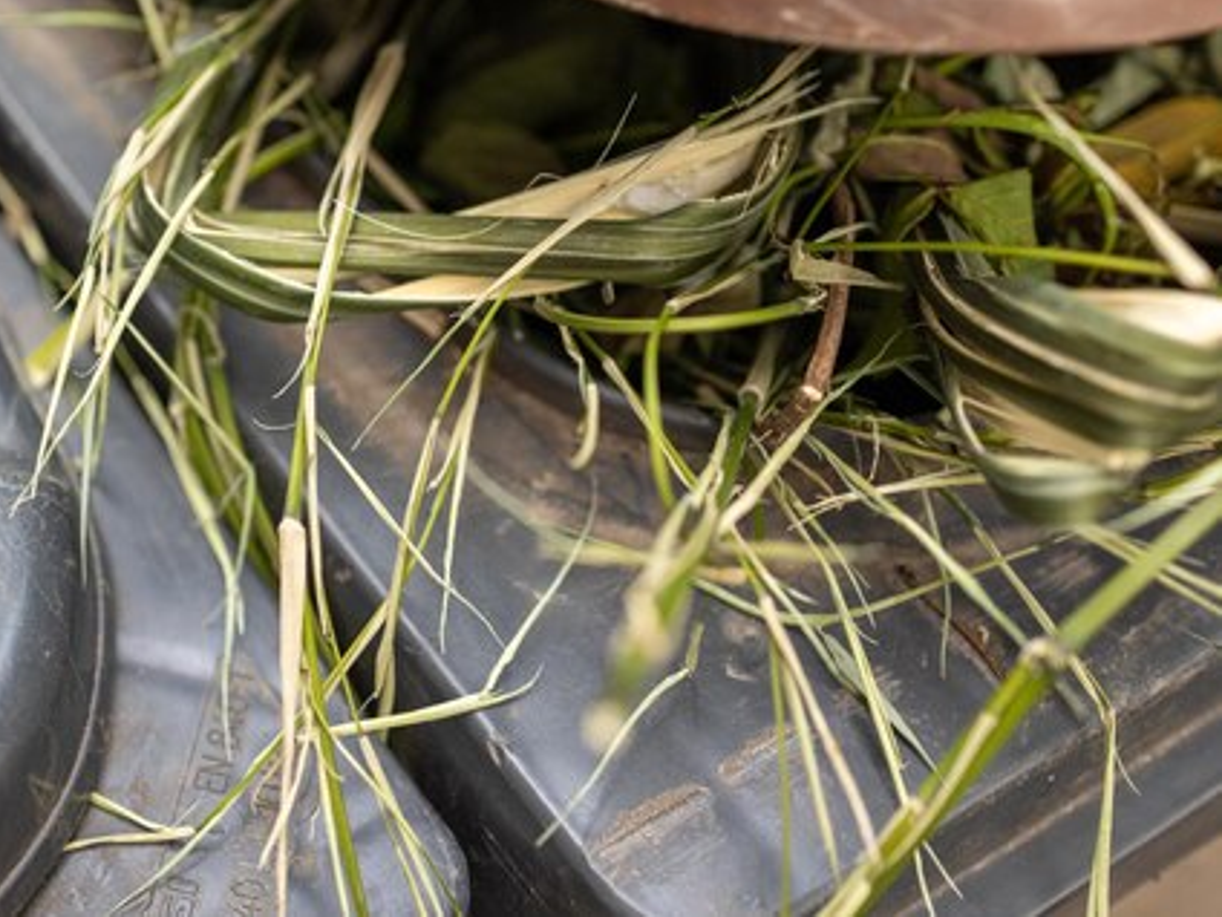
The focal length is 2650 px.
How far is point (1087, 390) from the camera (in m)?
0.516
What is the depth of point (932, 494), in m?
0.602
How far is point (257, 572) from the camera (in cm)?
63.1
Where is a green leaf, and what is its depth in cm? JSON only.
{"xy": [1001, 214], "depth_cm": 58.7}
